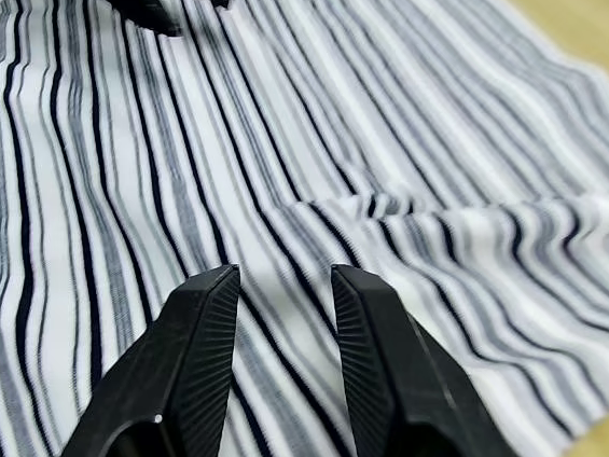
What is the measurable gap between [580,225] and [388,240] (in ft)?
0.249

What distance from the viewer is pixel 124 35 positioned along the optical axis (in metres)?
0.205

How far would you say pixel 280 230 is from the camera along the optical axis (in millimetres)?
133

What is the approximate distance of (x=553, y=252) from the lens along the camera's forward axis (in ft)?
0.436

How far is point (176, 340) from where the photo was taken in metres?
0.060

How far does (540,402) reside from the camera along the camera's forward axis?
105mm

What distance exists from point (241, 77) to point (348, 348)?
166 mm

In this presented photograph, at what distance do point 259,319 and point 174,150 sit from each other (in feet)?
0.312

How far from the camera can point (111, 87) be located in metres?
0.181

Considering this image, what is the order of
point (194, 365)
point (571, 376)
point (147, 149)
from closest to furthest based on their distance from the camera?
point (194, 365), point (571, 376), point (147, 149)

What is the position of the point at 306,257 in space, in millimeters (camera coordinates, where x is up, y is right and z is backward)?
(-11, 1, -125)

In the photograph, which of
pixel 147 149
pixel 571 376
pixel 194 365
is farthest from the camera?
pixel 147 149

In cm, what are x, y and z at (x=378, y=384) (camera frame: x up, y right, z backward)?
(-2.8, 1.3, -5.7)

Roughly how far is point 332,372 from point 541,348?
74 millimetres

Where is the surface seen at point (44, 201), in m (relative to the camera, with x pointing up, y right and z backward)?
(0.012, -0.114, -0.140)

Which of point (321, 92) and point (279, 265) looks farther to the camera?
point (321, 92)

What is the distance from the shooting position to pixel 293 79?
19.2cm

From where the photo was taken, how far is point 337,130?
6.75 inches

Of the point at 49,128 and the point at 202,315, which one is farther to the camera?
the point at 49,128

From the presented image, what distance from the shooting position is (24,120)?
164mm

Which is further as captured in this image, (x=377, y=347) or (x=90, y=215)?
(x=90, y=215)

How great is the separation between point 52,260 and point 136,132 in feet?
0.241

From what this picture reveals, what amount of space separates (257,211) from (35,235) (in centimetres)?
9.2
